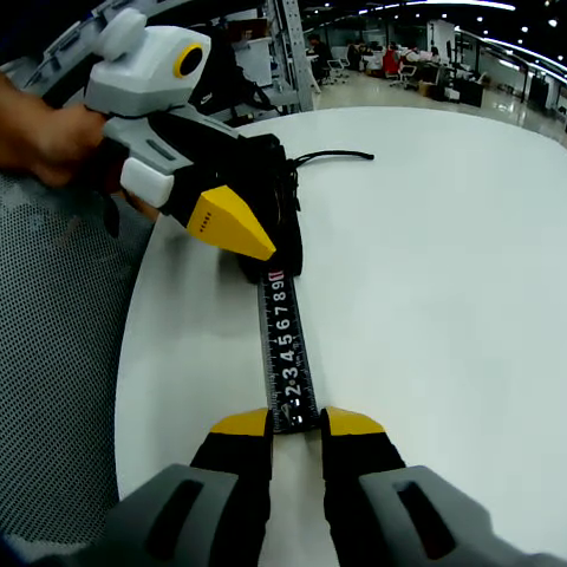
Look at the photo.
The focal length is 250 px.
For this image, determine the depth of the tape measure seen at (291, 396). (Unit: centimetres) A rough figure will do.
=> Roughly 12 centimetres.
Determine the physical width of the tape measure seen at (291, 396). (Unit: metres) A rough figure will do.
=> Roughly 0.02 metres.
